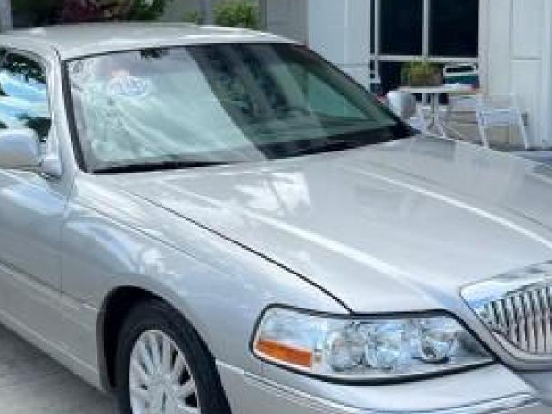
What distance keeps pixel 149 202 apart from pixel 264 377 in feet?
3.00

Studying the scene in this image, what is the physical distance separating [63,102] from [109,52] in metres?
0.40

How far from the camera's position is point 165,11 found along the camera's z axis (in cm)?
1279

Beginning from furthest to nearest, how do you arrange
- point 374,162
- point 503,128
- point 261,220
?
1. point 503,128
2. point 374,162
3. point 261,220

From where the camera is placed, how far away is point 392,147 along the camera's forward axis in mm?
4317

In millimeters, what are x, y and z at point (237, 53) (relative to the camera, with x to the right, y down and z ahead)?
(-180, -717, 4656)

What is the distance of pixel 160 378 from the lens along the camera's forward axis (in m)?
3.34

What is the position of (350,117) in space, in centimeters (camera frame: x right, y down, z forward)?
(34, -41, 458)

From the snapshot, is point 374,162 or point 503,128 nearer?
point 374,162

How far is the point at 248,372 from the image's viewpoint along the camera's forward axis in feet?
9.45

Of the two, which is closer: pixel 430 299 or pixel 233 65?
pixel 430 299

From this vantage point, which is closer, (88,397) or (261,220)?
(261,220)

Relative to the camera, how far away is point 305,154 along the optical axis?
4.08m

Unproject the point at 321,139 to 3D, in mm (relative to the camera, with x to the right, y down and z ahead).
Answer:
(193, -292, 4278)

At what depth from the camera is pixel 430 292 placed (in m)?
2.83

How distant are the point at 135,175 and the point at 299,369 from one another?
4.23 ft

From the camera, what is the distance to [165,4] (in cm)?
1171

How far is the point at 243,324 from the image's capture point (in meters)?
2.90

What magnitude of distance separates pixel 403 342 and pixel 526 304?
40cm

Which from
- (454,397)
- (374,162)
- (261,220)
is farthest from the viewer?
(374,162)

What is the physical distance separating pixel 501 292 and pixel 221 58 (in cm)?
214

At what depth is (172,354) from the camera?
10.8 feet

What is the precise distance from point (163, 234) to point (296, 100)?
4.73 feet
